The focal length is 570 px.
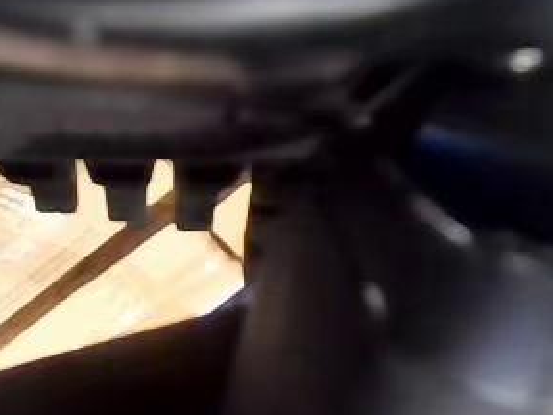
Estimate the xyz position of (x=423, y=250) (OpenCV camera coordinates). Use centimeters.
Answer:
(1.0, 0.3, 4.2)

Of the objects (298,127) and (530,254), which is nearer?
(530,254)

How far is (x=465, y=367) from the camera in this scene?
4.0cm

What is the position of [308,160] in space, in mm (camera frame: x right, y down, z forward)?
(3, -5, 60)

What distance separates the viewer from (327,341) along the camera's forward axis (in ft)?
0.155

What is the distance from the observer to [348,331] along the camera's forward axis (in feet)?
0.148

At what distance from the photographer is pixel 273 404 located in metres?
0.053

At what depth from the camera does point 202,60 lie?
0.163 ft

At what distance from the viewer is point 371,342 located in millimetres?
43

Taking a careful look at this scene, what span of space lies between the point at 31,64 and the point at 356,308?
0.112 ft

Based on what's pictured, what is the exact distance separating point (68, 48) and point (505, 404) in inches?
1.66

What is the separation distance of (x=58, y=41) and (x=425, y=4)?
0.095 ft

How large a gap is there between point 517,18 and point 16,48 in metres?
0.040

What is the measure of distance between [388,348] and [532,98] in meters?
0.025

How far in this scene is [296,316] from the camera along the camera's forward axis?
0.052 m

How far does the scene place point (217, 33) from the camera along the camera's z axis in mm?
48

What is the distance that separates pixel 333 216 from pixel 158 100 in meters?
0.020

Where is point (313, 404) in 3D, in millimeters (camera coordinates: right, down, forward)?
(3, 16, 47)

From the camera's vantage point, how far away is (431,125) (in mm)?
50
